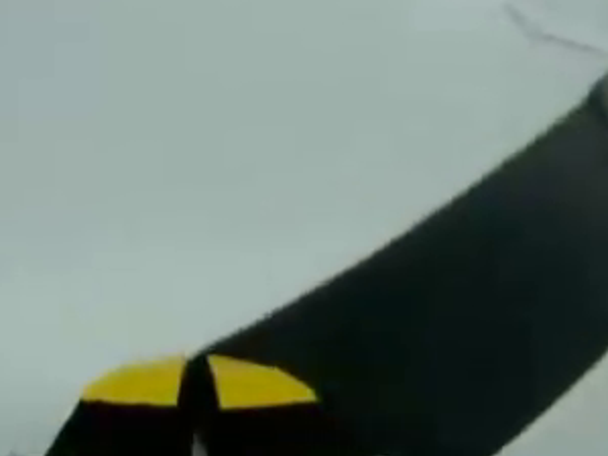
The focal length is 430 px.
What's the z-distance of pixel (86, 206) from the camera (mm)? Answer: Close to 142 millimeters.
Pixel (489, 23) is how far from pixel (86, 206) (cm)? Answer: Roughly 32.4 centimeters in a straight line.
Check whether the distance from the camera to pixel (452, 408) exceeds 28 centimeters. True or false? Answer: False.
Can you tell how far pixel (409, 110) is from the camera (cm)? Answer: The depth is 21.5 centimeters.
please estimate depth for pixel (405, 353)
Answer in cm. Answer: I'd estimate 14.7 centimeters.
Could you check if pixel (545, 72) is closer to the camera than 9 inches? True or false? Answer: False.
